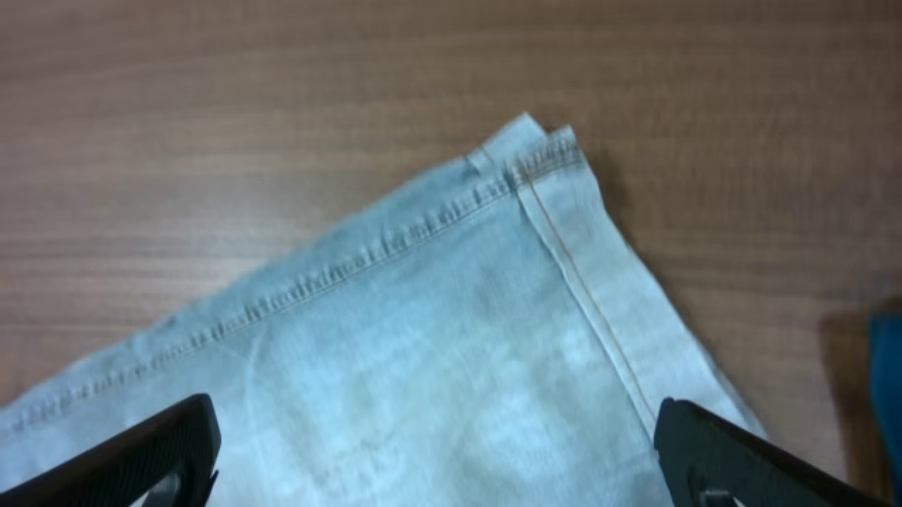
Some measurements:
<question>Tell me the sideways distance I'd have to cover to line up with the denim shorts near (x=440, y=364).</question>
<answer>Roughly 0.4 cm left.</answer>
<question>How far must the end effector move forward until its tips are level with the denim shorts?</question>
<answer>10.3 cm from the fingertips.</answer>
